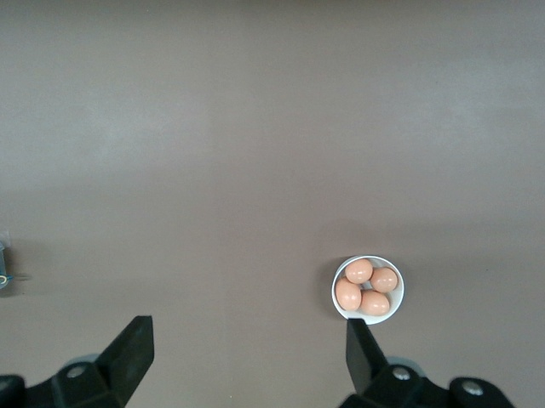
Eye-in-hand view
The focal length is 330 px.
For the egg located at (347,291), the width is 1.9 inches.
